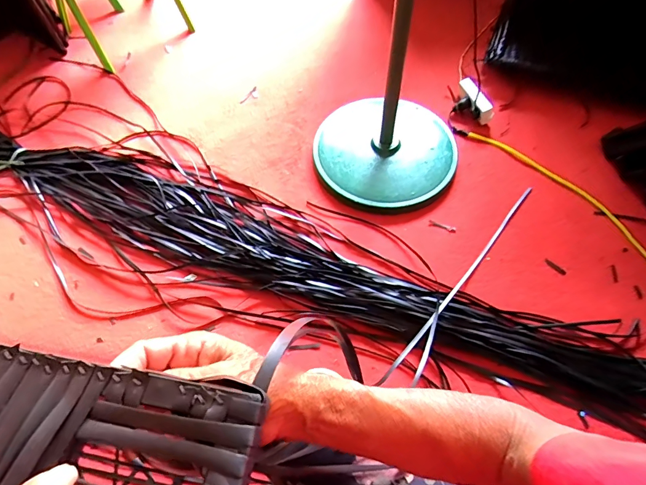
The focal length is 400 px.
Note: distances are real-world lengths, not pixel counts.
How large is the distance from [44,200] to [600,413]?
1.424 m

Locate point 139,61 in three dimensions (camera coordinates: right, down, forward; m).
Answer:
(-0.613, -0.601, 1.384)

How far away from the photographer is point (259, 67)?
134.2cm

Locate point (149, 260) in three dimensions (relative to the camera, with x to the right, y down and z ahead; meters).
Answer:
(-0.427, 0.048, 0.988)

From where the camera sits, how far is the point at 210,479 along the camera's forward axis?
0.172 m

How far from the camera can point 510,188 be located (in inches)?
39.00

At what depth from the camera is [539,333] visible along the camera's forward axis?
2.775 ft

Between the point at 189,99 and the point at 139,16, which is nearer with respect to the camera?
the point at 189,99

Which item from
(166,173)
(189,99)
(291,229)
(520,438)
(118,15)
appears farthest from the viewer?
(118,15)

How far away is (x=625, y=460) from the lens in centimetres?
23.2

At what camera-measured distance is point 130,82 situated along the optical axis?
1324 millimetres

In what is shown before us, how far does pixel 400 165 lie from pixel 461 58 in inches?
14.67

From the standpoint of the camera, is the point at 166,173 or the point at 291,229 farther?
the point at 166,173

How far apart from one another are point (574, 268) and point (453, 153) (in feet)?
1.330

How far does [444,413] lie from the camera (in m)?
0.298

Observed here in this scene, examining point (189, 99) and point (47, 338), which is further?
point (189, 99)

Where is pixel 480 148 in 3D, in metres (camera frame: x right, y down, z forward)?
(0.422, -0.247, 1.071)

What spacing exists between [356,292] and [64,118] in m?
1.048

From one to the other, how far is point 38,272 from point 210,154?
52.6 centimetres

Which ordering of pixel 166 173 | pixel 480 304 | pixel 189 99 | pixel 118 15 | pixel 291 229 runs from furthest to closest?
pixel 118 15 → pixel 189 99 → pixel 166 173 → pixel 291 229 → pixel 480 304

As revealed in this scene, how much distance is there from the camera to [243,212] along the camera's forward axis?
3.419 feet

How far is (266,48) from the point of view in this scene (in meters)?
1.398

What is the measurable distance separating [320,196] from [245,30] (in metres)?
0.775
